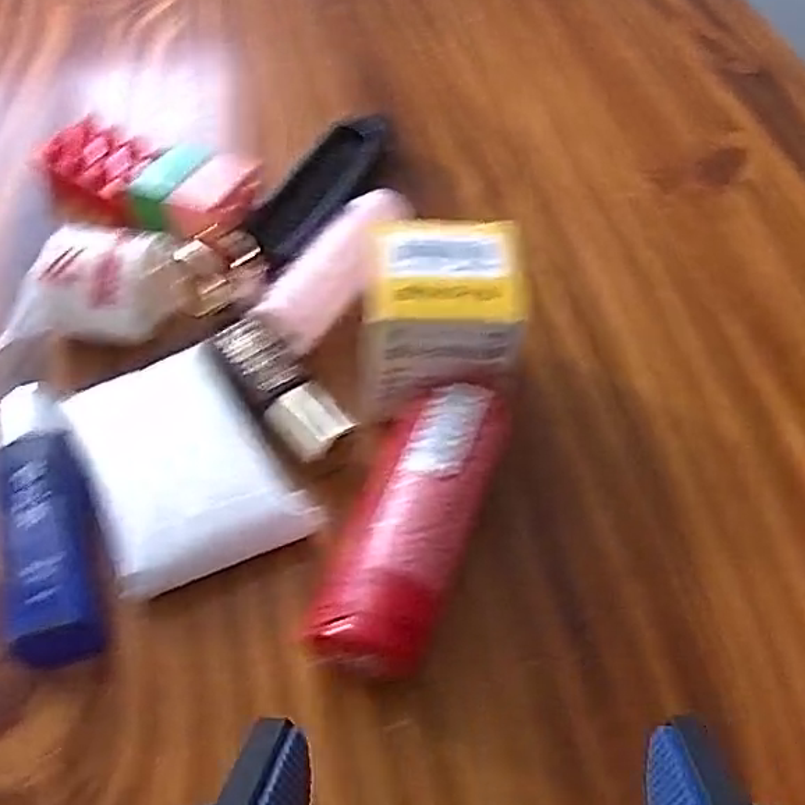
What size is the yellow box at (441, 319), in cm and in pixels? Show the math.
Actual size ≈ 4.7 cm
Endpoints: (362, 319), (525, 319)
Apparent size = 525 - 362 = 163 px
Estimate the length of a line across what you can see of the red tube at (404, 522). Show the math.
Actual size ≈ 3.2 cm
Endpoints: (358, 505), (464, 546)
Apparent size = sqrt((464 - 358)^2 + (546 - 505)^2) = 114 px
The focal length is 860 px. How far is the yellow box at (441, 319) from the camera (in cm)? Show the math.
Depth = focal length * actual size / apparent size = 860 * 4.7 / 163 = 24.8 cm
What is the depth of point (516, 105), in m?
0.395
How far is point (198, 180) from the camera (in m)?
0.288
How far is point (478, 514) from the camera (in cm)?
27.0
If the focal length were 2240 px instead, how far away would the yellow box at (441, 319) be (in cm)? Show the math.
Depth = focal length * actual size / apparent size = 2240 * 4.7 / 163 = 64.6 cm
